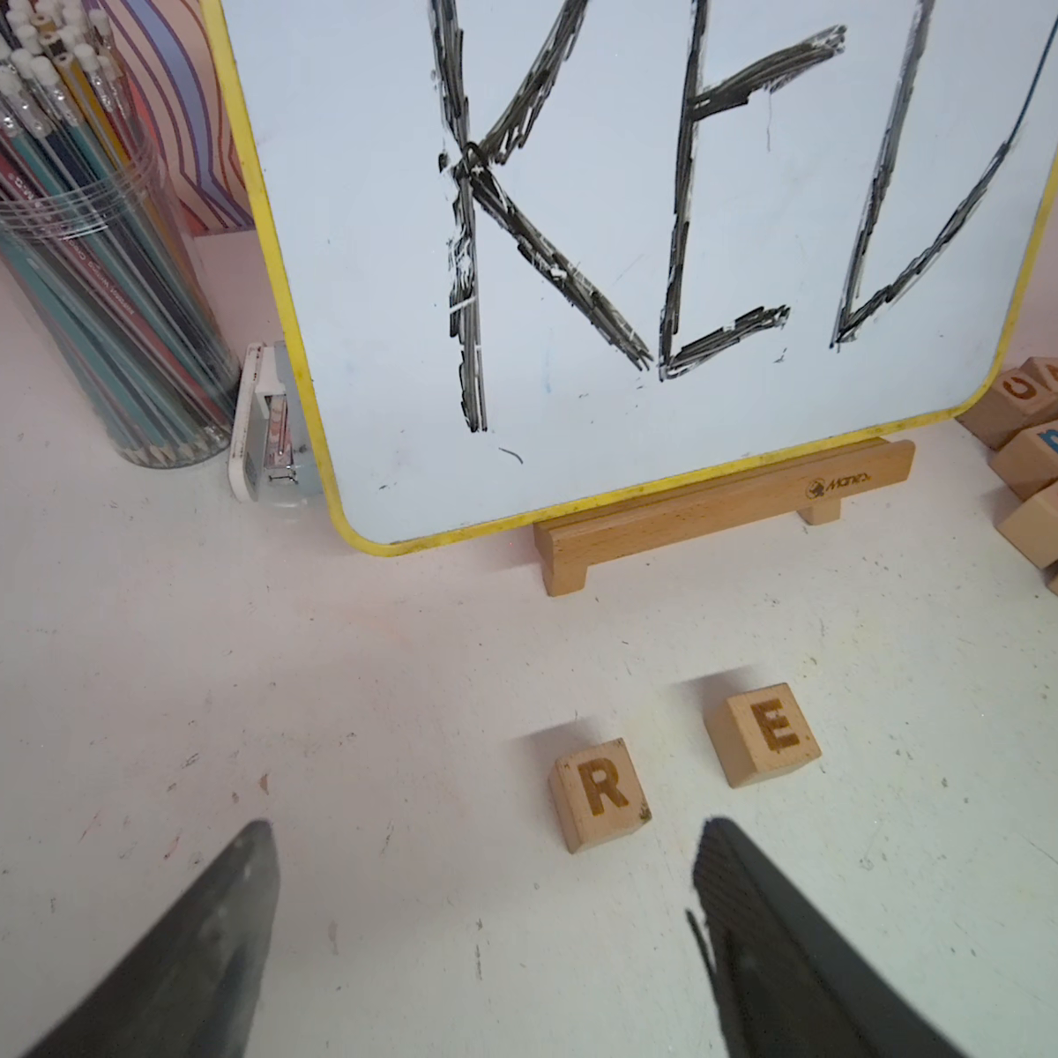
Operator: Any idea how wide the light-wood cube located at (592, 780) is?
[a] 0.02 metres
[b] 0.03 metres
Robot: [b]
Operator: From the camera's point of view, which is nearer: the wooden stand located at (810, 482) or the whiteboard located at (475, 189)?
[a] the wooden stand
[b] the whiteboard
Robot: [b]
